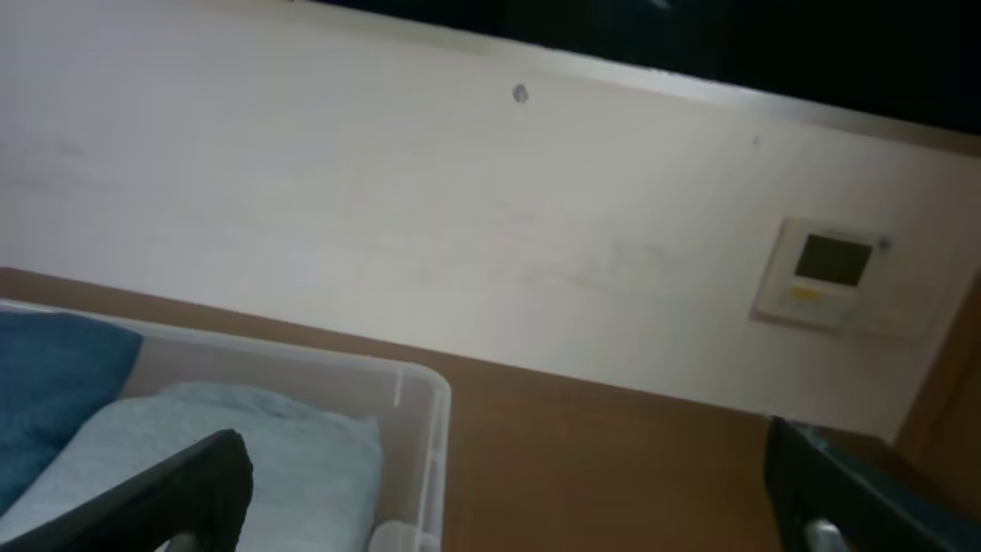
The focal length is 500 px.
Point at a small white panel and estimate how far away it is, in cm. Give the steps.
Pixel: (837, 269)
Edges: (771, 256), (868, 289)
Span in pixels = √((868 - 771)² + (289 - 256)²) = 102 px
Physical span ≈ 12.7 cm
Distance from the camera = focal length × physical span / span in pixels = 500 × 12.7 / 102 = 62.3 cm
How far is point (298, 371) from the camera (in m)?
0.315
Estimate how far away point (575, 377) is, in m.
0.672
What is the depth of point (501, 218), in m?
0.617
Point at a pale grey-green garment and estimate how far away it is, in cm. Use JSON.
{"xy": [299, 466], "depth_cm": 24.6}
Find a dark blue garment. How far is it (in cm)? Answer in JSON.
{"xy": [45, 384], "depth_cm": 24.2}
